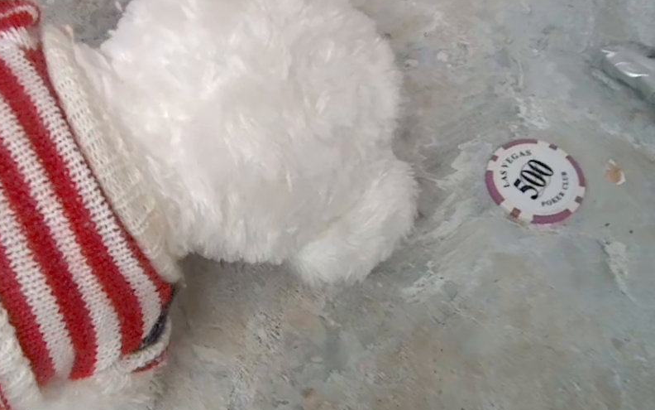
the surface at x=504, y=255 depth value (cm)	28
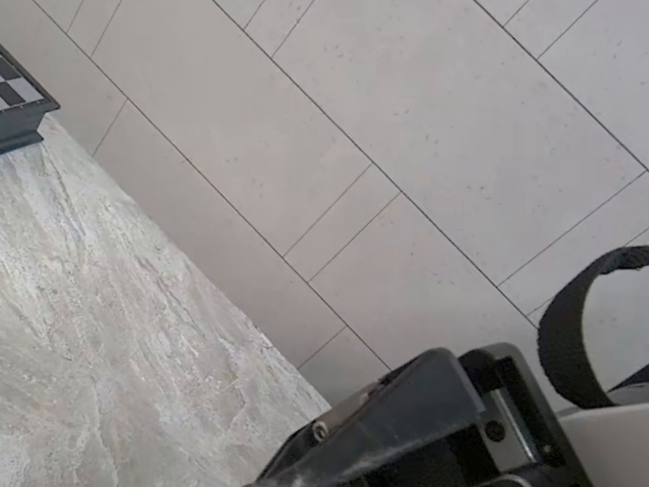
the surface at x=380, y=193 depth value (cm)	71
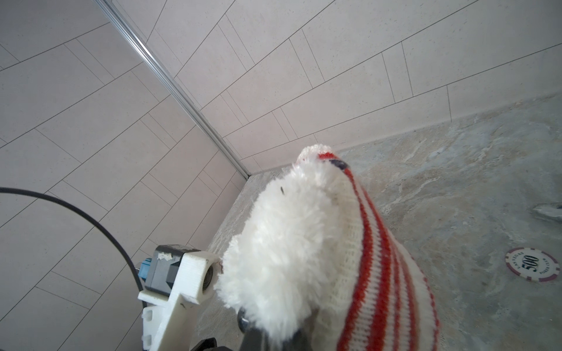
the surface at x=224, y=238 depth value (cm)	68
